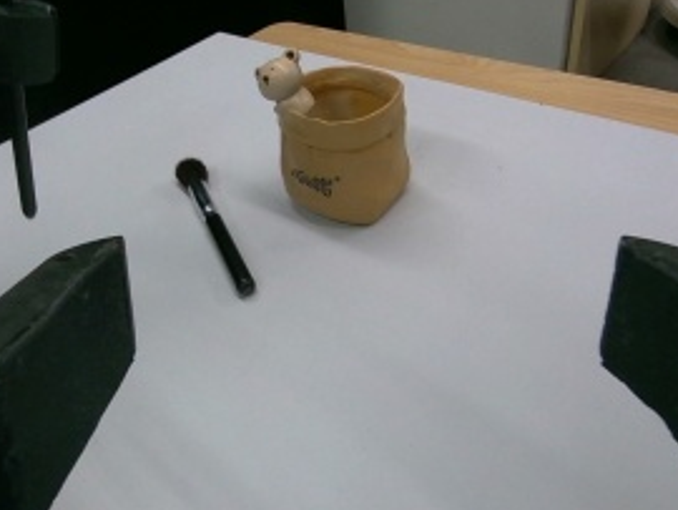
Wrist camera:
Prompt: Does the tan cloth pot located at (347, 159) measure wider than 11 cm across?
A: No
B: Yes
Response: A: No

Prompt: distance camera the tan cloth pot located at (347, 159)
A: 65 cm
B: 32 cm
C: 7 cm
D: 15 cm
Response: B: 32 cm

